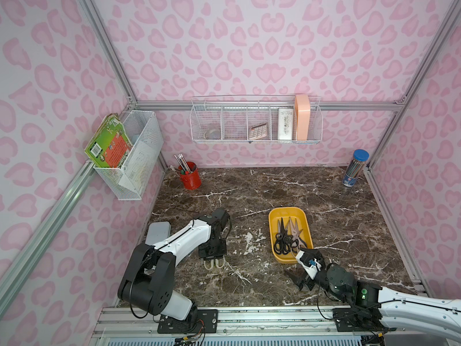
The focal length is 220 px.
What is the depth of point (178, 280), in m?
0.85
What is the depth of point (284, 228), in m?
0.97
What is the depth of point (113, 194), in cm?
79.1
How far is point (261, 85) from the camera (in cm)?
92.8
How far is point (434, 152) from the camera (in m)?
0.84
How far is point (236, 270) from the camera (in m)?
0.87
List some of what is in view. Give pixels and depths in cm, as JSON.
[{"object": "all black scissors", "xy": [283, 240], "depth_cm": 91.6}, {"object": "white paper in basket", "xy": [139, 159], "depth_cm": 87.1}, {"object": "pink box on shelf", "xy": [302, 109], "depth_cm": 83.0}, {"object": "small calculator on shelf", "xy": [258, 131], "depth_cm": 96.2}, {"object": "green red book", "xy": [108, 143], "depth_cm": 73.2}, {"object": "red pen bucket", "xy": [192, 181], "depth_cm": 115.2}]
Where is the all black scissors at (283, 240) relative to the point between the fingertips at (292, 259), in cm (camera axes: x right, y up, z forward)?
-1.6, 3.3, 13.9
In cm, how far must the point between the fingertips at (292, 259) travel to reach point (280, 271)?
12.3
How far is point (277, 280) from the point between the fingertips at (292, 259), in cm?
13.3
